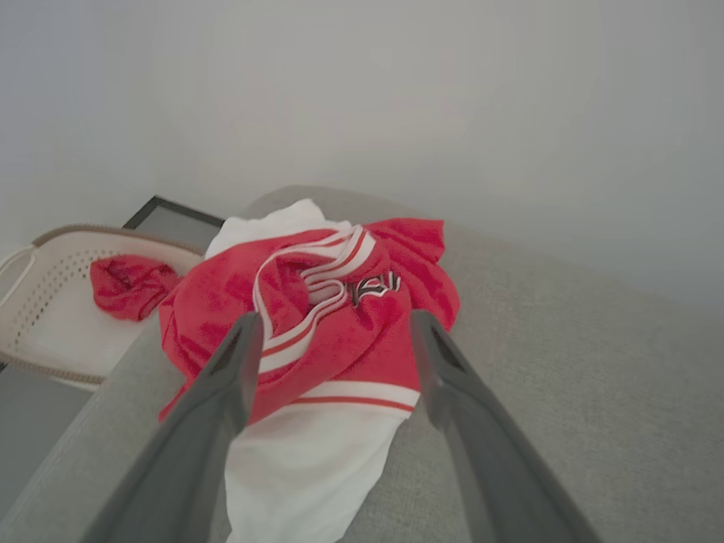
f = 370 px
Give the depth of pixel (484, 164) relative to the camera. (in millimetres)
488 mm.
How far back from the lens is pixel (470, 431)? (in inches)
2.7 in.
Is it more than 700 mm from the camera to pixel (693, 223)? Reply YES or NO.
NO.
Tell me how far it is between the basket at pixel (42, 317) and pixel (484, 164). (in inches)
27.7 in.
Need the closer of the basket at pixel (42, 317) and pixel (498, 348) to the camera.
Pixel (498, 348).
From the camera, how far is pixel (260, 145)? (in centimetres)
57.1 cm.
